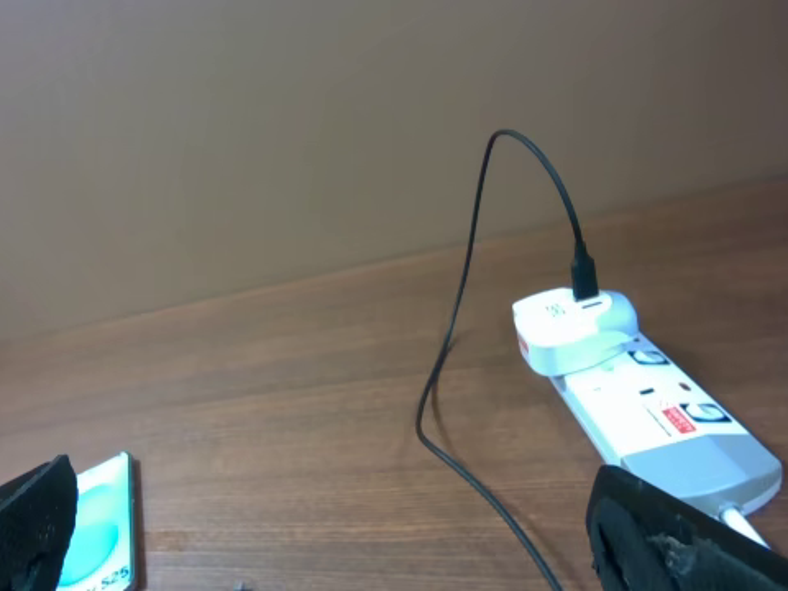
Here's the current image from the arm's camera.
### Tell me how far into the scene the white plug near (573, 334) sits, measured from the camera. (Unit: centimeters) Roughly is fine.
32 cm

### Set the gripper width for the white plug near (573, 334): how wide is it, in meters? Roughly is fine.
0.07 m

